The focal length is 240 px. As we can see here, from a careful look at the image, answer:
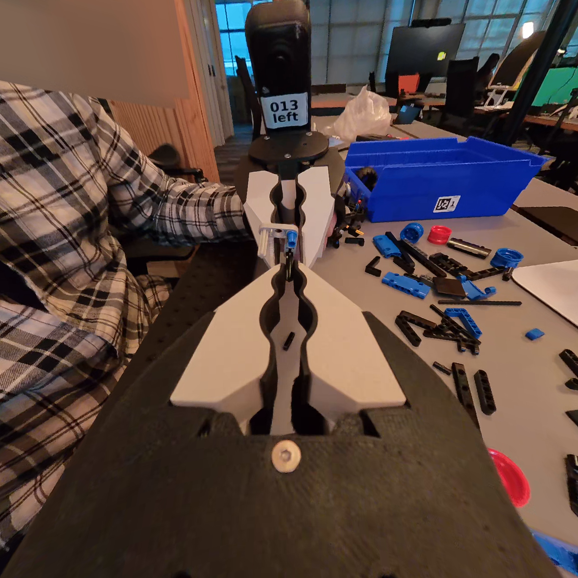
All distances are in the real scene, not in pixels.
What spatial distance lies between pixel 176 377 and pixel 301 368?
0.118 ft

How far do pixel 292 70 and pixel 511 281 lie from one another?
36.6 cm

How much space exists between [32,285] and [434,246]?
1.639ft

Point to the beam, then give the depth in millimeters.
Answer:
[275, 233], 147 millimeters

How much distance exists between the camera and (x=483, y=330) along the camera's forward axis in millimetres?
268

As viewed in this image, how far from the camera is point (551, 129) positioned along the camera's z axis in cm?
170.5

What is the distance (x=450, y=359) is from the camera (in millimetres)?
242

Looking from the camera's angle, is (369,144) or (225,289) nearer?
(225,289)

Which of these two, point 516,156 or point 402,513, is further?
point 516,156

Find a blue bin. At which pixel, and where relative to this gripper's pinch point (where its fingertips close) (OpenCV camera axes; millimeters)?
(438, 178), offset (252, -172, 259)

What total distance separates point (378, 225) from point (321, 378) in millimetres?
450

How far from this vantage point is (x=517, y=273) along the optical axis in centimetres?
33.3

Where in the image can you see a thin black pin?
(289,265)

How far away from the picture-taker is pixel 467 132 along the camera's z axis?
6.869 feet

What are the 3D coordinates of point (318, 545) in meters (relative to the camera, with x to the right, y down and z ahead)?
(0.005, 0.041, 0.039)

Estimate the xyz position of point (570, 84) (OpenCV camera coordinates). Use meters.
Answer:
(1.964, -1.429, 1.691)

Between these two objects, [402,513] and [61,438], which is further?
[61,438]

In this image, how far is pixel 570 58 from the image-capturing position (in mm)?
4562

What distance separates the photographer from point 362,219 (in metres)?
0.452

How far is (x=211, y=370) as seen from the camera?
0.233ft
